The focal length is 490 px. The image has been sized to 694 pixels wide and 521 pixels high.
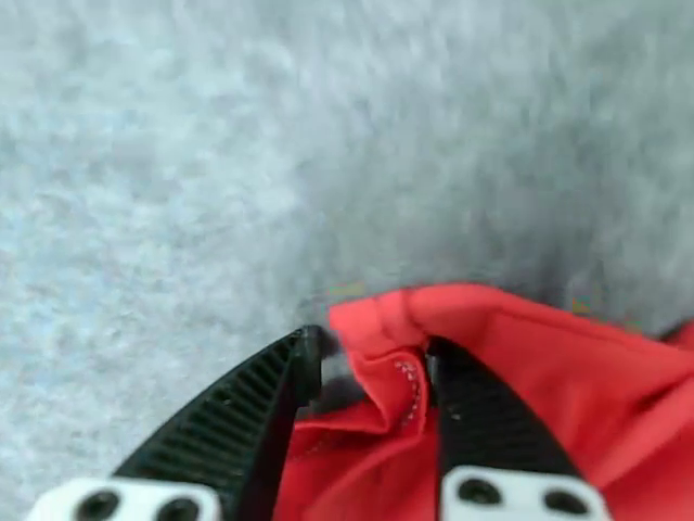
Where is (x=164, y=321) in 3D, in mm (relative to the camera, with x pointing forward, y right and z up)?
(130, -45, -17)

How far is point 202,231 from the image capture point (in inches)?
4.69

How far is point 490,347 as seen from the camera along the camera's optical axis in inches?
4.96

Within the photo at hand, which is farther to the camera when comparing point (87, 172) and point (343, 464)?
point (343, 464)

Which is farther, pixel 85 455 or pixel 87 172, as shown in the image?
pixel 85 455

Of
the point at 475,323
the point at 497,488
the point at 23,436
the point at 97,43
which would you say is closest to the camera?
the point at 497,488

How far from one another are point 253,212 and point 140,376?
5.9 cm

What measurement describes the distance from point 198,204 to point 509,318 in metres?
0.080

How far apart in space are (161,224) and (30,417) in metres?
0.077

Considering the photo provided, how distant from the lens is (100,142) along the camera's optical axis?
11.0 cm

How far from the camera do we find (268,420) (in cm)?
9.4

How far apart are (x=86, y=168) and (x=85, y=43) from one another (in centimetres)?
2.7

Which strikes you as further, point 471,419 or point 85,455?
point 85,455

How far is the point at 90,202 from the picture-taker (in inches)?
4.56

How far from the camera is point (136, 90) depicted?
105mm

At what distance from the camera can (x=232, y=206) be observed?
117 millimetres

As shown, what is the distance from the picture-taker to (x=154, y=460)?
84 millimetres

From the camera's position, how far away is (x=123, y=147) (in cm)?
11.0

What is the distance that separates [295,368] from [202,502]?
0.044 m

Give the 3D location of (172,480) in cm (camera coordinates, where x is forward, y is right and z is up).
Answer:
(8.0, -2.6, -3.6)

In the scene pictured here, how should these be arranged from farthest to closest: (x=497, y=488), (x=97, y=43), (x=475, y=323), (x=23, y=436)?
(x=23, y=436) > (x=475, y=323) > (x=97, y=43) > (x=497, y=488)

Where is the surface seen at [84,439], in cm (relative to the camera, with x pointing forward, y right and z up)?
(14.8, -7.5, -5.5)

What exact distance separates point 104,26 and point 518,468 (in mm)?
113
